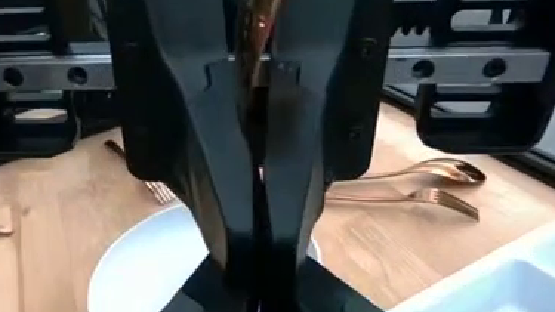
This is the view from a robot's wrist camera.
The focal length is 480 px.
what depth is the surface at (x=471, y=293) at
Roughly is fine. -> 34 cm.
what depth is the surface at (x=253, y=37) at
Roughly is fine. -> 11 cm.
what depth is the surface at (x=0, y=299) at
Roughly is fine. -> 42 cm.
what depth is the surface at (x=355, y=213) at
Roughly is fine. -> 48 cm.
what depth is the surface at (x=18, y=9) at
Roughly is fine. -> 13 cm.
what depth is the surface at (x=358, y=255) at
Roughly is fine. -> 43 cm.
